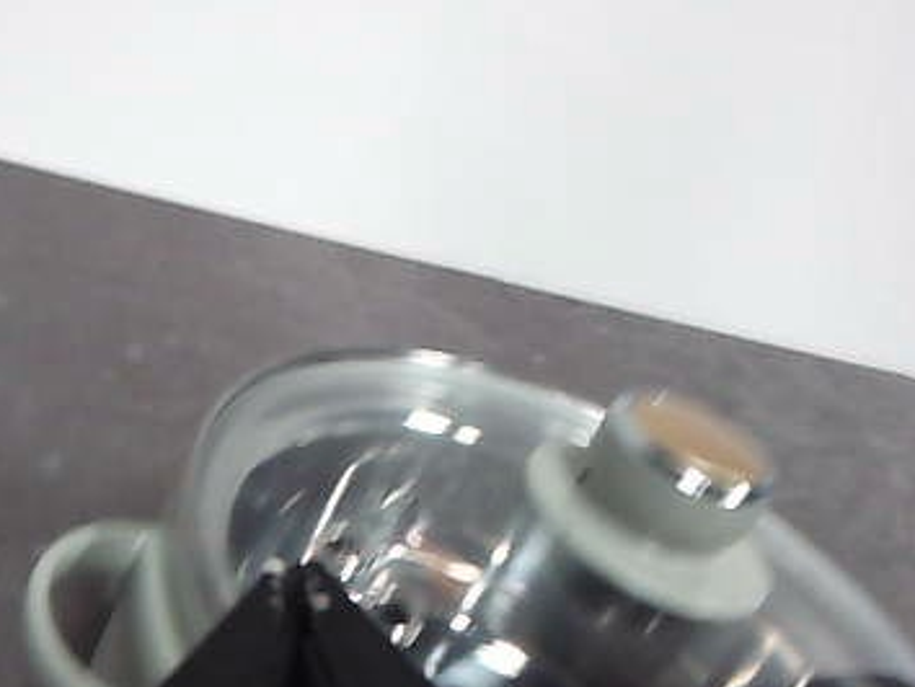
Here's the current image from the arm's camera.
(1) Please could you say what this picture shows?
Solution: It shows a close, slightly blurry view of a clear glass-like lid with a pale green knob, with a black gripper in front of it and a grey surface behind.
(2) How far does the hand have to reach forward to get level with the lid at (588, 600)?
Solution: 147 mm
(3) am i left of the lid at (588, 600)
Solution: yes
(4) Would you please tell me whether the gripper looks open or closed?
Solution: The gripper looks closed, with its black tips close together.
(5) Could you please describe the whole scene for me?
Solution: A transparent, shiny domed object with a pale green knob topped by a tan disc sits on a dark grey surface, with a pale green loop-shaped handle at the left. Black gripper tips reach in from the bottom edge, in front of the clear dome. Behind the grey surface is a plain white area, and the picture is somewhat blurry.
